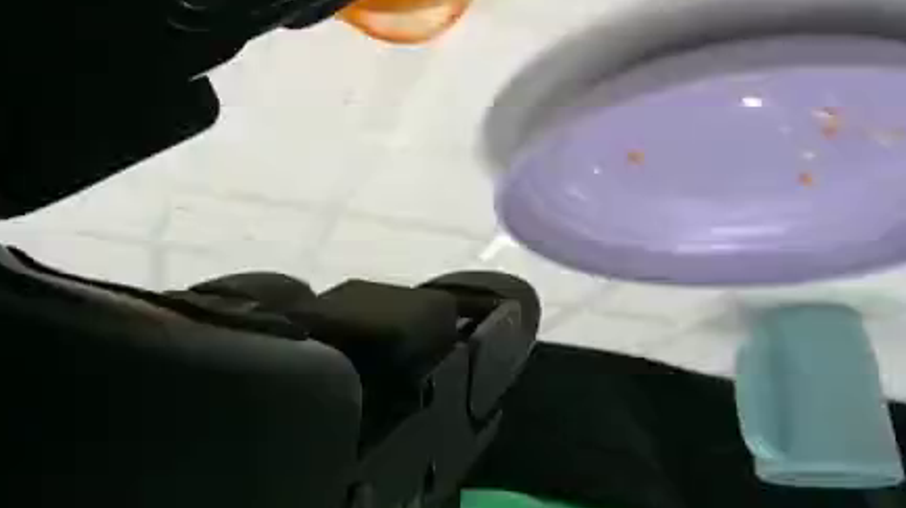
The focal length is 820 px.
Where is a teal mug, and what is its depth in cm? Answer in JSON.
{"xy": [814, 394], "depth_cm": 47.2}
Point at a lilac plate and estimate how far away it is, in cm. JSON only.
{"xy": [752, 164], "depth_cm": 33.1}
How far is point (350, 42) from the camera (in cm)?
27.8
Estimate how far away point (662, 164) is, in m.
0.338
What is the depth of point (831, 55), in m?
0.232
